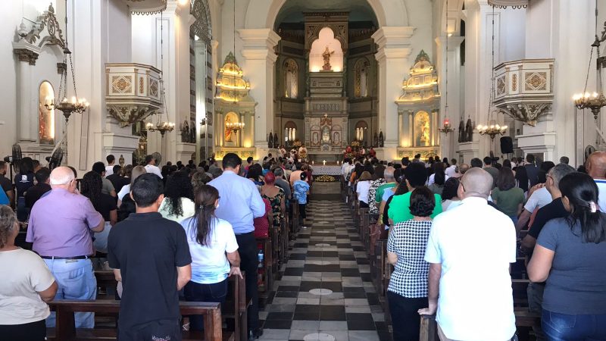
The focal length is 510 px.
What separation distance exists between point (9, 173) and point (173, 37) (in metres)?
6.13

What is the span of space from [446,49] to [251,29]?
9563 millimetres

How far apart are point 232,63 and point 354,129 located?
11098mm

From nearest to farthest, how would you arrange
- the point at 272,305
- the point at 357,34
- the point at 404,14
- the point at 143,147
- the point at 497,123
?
1. the point at 272,305
2. the point at 497,123
3. the point at 143,147
4. the point at 404,14
5. the point at 357,34

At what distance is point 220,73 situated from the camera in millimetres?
24766

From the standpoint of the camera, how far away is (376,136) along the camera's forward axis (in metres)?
29.0

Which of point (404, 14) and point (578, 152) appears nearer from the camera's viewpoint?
point (578, 152)

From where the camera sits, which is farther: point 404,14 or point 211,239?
point 404,14

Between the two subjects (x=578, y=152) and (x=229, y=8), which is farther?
(x=229, y=8)

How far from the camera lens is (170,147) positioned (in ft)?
52.9

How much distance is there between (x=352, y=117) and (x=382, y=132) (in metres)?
7.65

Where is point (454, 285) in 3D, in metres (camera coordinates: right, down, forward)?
(0.84, 0.64, 2.83)

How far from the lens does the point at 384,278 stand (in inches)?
240

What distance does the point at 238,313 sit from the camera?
451 cm

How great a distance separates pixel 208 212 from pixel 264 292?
124 inches

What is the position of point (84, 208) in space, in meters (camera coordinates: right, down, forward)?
(-1.79, 0.31, 4.16)

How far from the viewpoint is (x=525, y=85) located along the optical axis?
36.7 ft

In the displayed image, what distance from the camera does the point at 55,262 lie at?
4.16 m

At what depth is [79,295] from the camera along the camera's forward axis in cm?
427

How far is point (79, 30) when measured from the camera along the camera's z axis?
11.2 meters

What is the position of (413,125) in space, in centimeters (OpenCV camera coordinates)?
(556, -226, 2547)

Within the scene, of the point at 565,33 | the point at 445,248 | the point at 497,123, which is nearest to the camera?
the point at 445,248

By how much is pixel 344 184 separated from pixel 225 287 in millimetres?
15236
